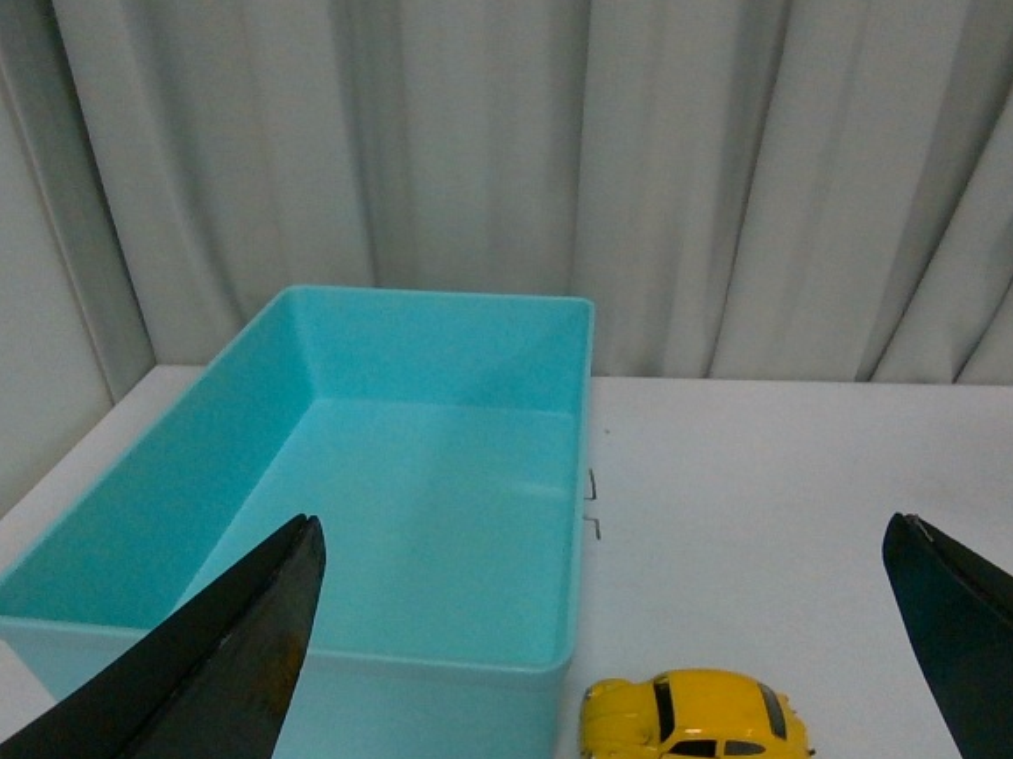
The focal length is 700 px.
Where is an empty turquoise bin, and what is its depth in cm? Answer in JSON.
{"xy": [200, 523], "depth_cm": 42.0}
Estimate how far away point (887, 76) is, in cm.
45.9
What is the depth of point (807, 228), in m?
0.527
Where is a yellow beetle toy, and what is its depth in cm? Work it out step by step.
Location: (693, 728)
Edges: (580, 726), (805, 726)
Size in the image = 805 - 580 = 225 px
Actual size: about 10.1 cm
Distance from the camera = focal length * actual size / size in the image = 700 * 10.1 / 225 = 31.4 cm
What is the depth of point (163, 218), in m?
0.546
